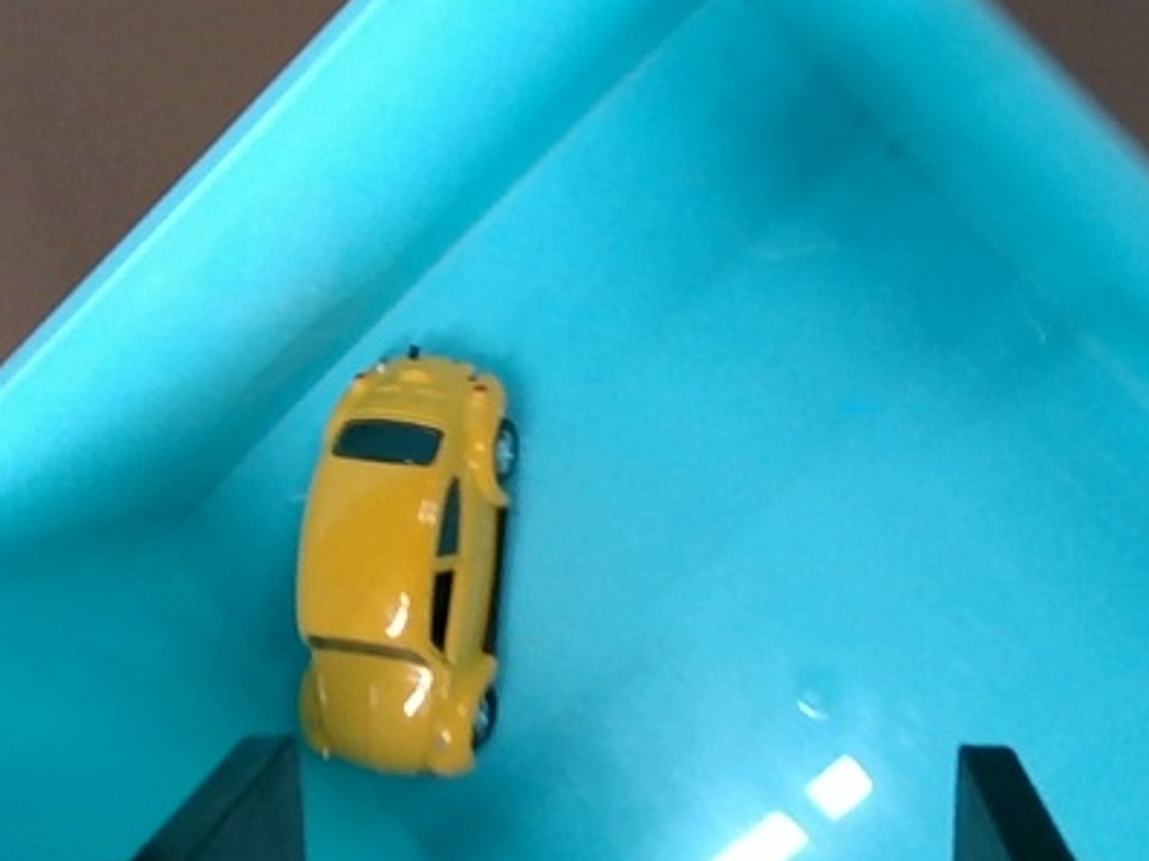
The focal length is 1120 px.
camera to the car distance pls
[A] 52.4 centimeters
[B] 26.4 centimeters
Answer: B
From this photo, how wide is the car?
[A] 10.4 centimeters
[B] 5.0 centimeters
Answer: B
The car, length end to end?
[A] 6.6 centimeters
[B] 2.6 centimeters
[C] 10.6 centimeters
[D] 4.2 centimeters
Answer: C
